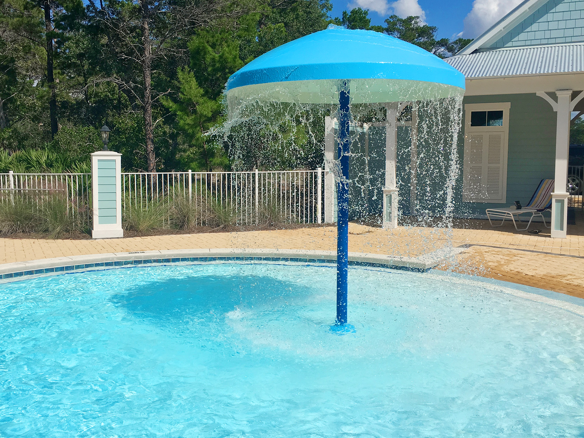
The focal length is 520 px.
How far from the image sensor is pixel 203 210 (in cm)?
1185

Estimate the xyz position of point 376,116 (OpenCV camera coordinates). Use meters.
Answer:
(2.81, -3.41, 17.35)

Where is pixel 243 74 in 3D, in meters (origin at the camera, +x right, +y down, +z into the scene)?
(-0.40, -1.17, 4.21)

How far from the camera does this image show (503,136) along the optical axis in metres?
13.4

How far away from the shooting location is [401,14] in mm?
43820

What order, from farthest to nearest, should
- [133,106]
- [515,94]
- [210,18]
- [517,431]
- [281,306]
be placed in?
[133,106] > [210,18] > [515,94] > [281,306] > [517,431]

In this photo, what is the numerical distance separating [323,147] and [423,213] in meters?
4.06

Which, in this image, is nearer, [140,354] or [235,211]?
[140,354]

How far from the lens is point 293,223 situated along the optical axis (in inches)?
489

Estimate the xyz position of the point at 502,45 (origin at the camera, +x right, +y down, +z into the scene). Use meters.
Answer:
(5.27, -4.35, 13.15)

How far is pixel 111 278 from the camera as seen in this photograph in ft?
25.1

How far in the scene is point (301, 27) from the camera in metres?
24.0

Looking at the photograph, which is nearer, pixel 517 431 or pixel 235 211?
pixel 517 431

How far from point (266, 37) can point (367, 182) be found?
842cm

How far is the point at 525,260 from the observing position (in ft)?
27.4

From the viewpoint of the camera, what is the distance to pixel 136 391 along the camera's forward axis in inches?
160

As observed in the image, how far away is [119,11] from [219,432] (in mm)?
19278

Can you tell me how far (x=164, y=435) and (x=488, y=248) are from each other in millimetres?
7459

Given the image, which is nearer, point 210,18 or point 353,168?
point 353,168

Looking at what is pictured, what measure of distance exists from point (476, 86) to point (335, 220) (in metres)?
4.40

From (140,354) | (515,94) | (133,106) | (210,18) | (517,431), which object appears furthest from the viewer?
(133,106)

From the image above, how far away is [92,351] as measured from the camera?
4.85 m

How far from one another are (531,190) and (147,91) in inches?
474
